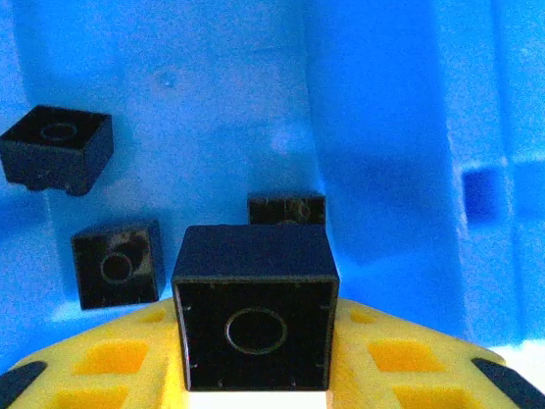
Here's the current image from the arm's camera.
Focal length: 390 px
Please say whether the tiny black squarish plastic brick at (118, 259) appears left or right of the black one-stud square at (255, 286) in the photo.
left
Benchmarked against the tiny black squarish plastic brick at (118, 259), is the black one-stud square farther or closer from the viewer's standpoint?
closer
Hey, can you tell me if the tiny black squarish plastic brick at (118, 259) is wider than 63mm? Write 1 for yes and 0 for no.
0
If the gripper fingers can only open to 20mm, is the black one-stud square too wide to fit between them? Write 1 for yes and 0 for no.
1
